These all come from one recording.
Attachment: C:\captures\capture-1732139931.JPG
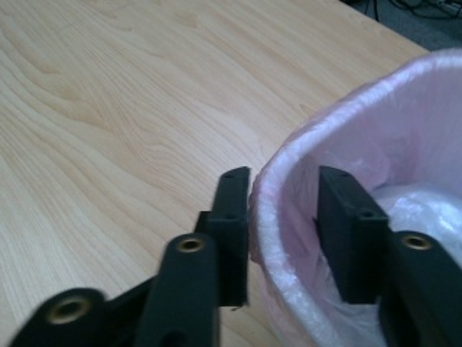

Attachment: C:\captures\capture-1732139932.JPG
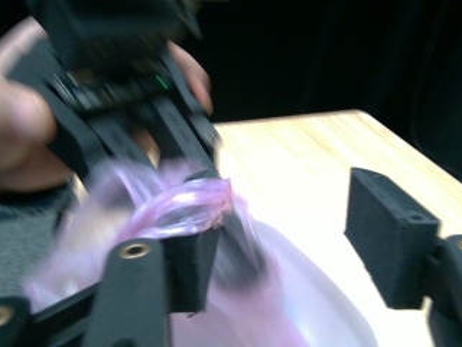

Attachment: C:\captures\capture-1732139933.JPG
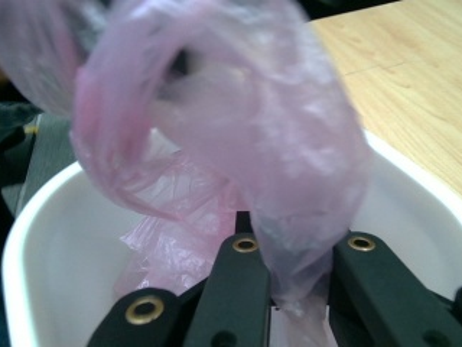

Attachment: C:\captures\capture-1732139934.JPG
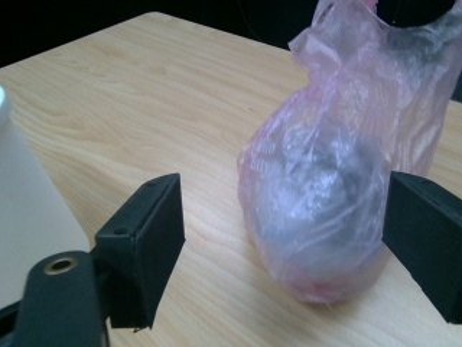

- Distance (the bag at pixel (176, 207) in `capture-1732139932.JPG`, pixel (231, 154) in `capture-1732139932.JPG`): 42.6 centimeters.
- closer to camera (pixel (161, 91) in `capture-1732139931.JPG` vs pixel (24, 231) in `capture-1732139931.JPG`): Pixel (24, 231) in `capture-1732139931.JPG`.
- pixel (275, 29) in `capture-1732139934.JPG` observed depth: 159.7 centimeters.
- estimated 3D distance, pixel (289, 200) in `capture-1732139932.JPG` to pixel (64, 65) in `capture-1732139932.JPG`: 34.3 centimeters.
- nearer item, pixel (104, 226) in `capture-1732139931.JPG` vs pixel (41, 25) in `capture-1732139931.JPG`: Pixel (104, 226) in `capture-1732139931.JPG`.
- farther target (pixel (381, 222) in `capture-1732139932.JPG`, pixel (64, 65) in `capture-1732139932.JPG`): Pixel (64, 65) in `capture-1732139932.JPG`.
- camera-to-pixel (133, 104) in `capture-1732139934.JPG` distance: 45.8 centimeters.
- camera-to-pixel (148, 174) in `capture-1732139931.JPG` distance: 27.4 centimeters.
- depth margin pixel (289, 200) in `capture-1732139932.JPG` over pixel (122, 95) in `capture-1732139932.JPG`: 28.7 centimeters.
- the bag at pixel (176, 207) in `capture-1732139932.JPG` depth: 8.1 centimeters.
